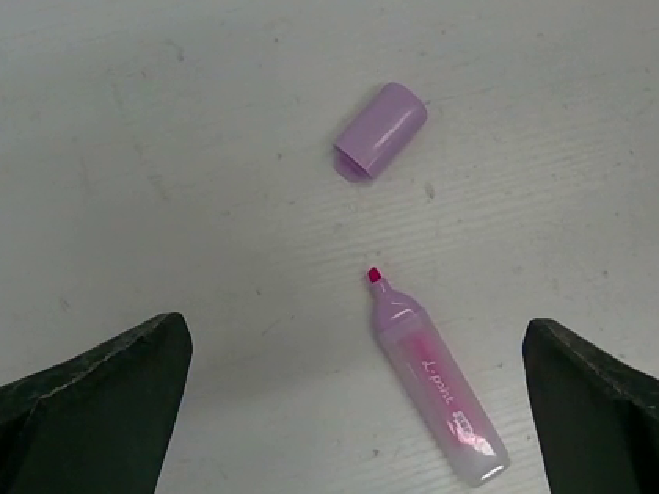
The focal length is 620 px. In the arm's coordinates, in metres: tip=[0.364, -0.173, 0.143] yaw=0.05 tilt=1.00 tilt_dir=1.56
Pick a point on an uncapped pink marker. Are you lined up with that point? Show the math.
Uncapped pink marker: at (433, 386)
Spot straight below the gripper: (336, 331)
Offset right in the image ~ 0.041 m
Offset up in the image ~ -0.022 m
Image right, in the arm's axes = (cos(yaw), sin(yaw)) = (cos(0.05), sin(0.05)) = (0.999, 0.050)
Image up, in the arm's axes = (-sin(yaw), cos(yaw)) = (-0.050, 0.999)
Move = offset right * image right + offset up * image up = 0.041 * (0.999, 0.050) + (-0.022) * (-0.050, 0.999) = (0.042, -0.020) m
Target = tip + move = (0.364, -0.173) + (0.042, -0.020) = (0.406, -0.193) m
Length of the move = sqrt(0.042**2 + (-0.020)**2) = 0.047 m
Lined up (within 0.02 m)? 0.047 >= 0.02, so no
